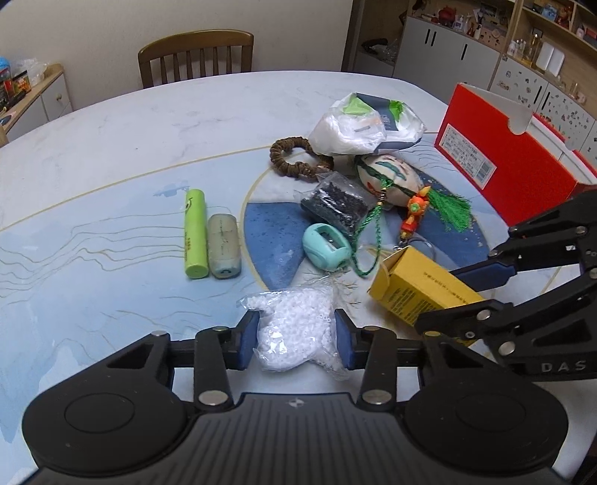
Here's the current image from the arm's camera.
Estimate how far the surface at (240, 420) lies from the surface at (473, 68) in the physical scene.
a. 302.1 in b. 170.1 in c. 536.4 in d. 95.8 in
d.
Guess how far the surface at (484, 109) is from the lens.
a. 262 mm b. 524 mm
a.
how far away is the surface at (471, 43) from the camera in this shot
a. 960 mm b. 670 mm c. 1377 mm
c.
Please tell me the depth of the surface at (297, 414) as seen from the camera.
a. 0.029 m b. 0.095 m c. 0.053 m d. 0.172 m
c.
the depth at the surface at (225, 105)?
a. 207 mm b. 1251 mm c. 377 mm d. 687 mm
c.
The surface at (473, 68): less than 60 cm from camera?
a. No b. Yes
a.
